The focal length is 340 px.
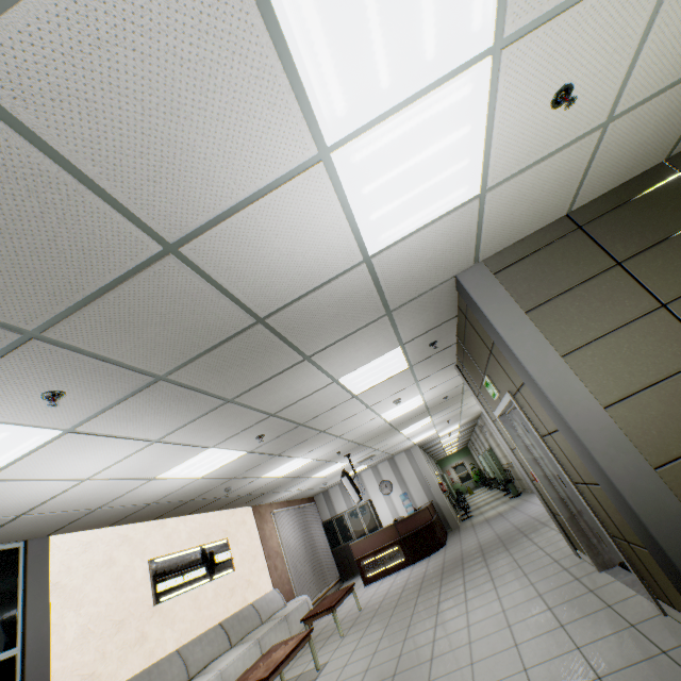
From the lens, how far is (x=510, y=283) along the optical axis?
332 cm

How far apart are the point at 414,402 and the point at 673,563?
5.32m

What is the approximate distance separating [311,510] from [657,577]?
12.5 m

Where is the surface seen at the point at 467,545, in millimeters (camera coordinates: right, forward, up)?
(3411, 9133, -5494)

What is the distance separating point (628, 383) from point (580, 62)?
230 centimetres

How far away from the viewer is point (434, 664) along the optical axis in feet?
12.7

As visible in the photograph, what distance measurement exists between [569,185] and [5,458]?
5470 millimetres

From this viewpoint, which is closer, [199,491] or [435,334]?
[435,334]

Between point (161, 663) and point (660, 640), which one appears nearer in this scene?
point (660, 640)

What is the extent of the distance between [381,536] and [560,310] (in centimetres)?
979

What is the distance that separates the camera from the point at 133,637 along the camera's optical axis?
5512 mm

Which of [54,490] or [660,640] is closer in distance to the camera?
[660,640]

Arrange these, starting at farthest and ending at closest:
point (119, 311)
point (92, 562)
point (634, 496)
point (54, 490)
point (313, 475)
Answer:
point (313, 475)
point (92, 562)
point (54, 490)
point (634, 496)
point (119, 311)

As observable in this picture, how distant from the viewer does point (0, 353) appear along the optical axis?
205 cm

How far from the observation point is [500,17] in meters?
1.61

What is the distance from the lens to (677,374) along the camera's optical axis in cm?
266

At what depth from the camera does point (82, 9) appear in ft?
3.54

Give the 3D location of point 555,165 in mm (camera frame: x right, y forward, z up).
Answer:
(1692, 2674, 1375)

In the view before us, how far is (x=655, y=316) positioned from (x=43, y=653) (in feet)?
26.0

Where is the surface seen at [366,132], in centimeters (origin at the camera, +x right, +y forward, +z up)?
(14, 182, 111)

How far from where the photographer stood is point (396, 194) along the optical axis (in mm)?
2252

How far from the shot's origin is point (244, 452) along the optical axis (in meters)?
5.59

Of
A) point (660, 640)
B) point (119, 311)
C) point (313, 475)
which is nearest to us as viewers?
point (119, 311)
